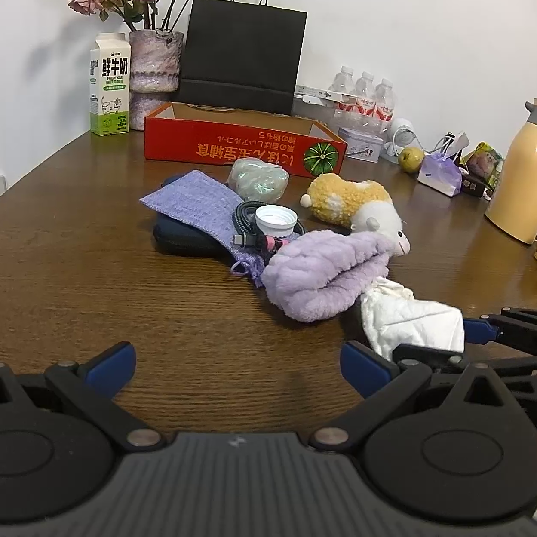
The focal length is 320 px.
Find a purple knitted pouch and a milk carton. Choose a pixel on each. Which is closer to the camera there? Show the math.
Purple knitted pouch: at (317, 275), depth ≈ 20.5 cm
Milk carton: at (109, 60), depth ≈ 52.8 cm
Depths: 20.5 < 52.8
Answer: purple knitted pouch
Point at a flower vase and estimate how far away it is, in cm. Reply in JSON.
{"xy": [154, 60], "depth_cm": 57.0}
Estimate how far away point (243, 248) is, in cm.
26.3
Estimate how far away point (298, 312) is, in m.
0.21
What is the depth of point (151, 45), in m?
0.55
